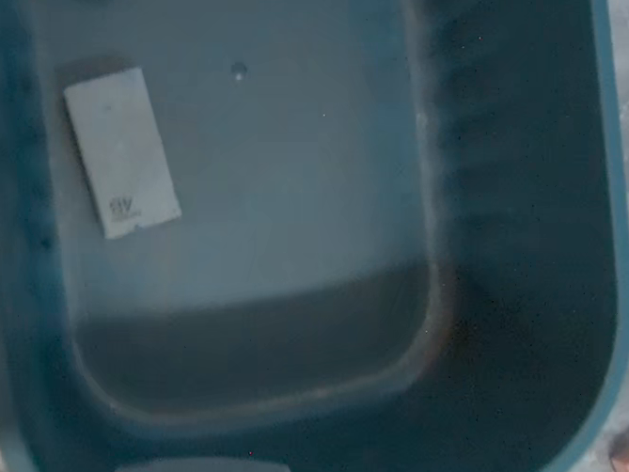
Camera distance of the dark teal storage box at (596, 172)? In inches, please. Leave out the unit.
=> 7.3
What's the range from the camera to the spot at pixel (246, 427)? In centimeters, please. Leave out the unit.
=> 20.4
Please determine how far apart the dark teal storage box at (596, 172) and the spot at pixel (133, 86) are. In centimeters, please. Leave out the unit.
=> 13.2
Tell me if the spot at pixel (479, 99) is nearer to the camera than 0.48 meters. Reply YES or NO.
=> YES
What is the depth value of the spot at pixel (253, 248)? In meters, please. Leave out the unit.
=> 0.209
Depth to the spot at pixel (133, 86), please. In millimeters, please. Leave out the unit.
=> 186
